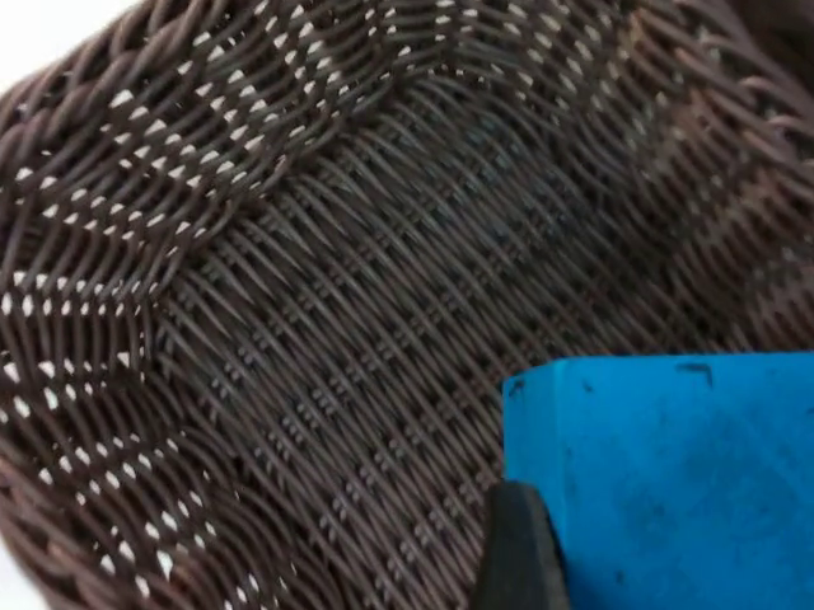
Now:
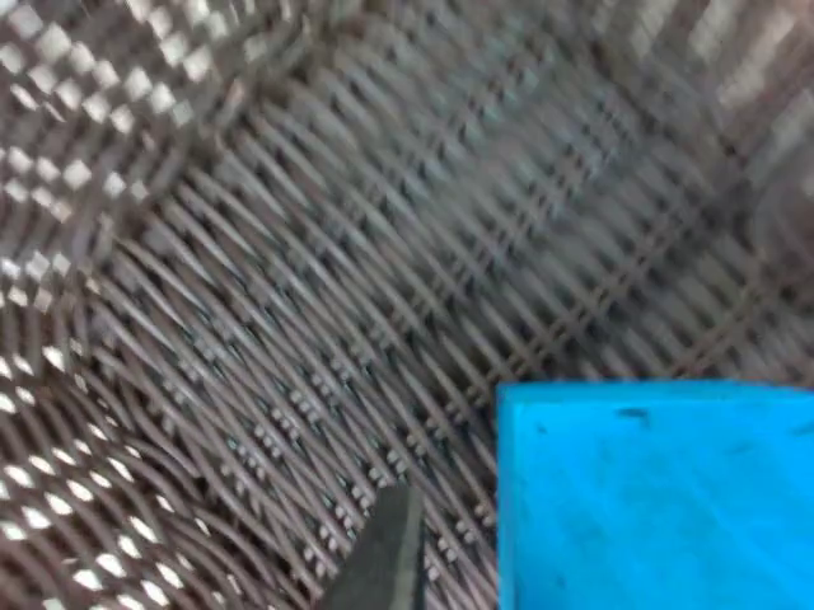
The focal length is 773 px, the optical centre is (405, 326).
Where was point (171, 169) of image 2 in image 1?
[226, 219]
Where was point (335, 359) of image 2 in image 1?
[349, 365]
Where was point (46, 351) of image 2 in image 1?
[120, 355]
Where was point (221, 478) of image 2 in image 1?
[255, 458]
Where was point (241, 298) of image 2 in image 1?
[277, 315]
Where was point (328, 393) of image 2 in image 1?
[342, 391]
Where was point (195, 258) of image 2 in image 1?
[241, 286]
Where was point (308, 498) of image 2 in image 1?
[322, 476]
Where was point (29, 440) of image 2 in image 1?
[112, 420]
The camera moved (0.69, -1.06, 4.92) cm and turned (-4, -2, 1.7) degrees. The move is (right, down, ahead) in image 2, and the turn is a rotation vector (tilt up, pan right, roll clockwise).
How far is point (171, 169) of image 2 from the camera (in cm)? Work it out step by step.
In image 1: (226, 219)
Lens distortion: small
Corrected for the turn = (226, 219) rotated by (4, 2, -1.7) degrees = (248, 169)
Shift in x = 248 - 171 = 77 px
Pixels from centre = 248 - 405 = -157 px
Depth = (focal length · move right - pixels from centre · move ahead) / shift = (773 · 0.69 - (-157) · 4.92) / 77 = (533.37 - (-772.44)) / 77 = 1305.81 / 77 = 17.0 cm
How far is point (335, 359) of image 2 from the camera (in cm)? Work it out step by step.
In image 1: (349, 365)
Lens distortion: small
Corrected for the turn = (349, 365) rotated by (4, 2, -1.7) degrees = (377, 312)
Shift in y = 312 - 359 = -47 px
Pixels from centre = 312 - 326 = -14 px
Depth = (focal length · move down - pixels from centre · move ahead) / shift = (773 · (-1.06) - (-14) · 4.92) / (-47) = (-819.38 - (-68.88)) / (-47) = -750.5 / (-47) = 16.0 cm
